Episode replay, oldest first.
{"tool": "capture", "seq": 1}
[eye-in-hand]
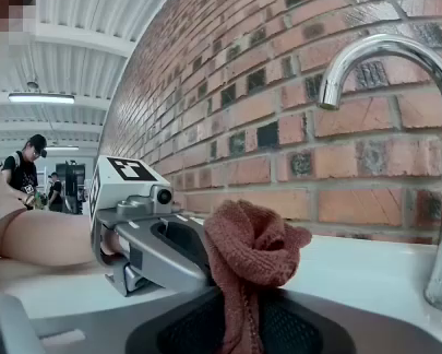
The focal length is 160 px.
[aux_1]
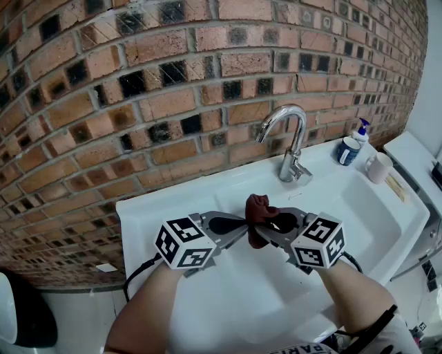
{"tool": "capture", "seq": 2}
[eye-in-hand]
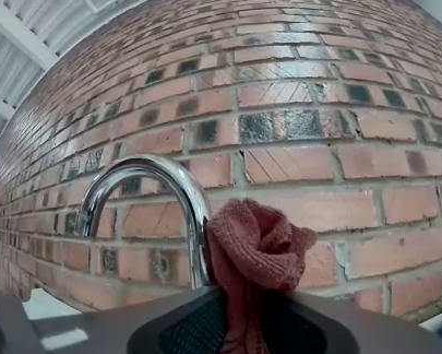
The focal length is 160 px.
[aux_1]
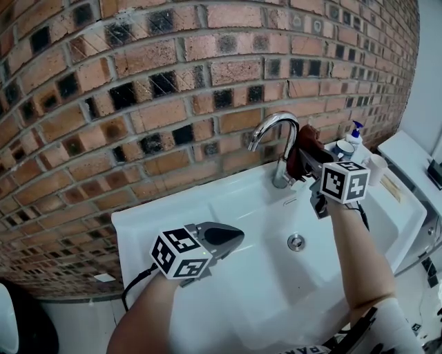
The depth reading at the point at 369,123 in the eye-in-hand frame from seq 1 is 165 mm.
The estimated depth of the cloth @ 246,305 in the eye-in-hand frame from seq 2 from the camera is 82 mm.
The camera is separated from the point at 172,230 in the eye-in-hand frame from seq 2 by 207 mm.
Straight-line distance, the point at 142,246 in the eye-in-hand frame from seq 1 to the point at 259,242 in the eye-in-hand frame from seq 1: 85 mm.
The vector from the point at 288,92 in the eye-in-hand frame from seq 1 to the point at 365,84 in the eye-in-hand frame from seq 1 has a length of 123 mm.
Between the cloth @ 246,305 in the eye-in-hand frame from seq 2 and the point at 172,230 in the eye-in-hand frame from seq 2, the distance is 147 mm.
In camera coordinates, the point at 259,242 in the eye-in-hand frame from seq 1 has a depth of 88 mm.
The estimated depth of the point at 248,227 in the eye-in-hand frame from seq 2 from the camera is 92 mm.
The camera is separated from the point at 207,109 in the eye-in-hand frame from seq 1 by 426 mm.
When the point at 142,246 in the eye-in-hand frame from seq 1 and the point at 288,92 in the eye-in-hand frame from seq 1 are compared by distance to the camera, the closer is the point at 142,246 in the eye-in-hand frame from seq 1.
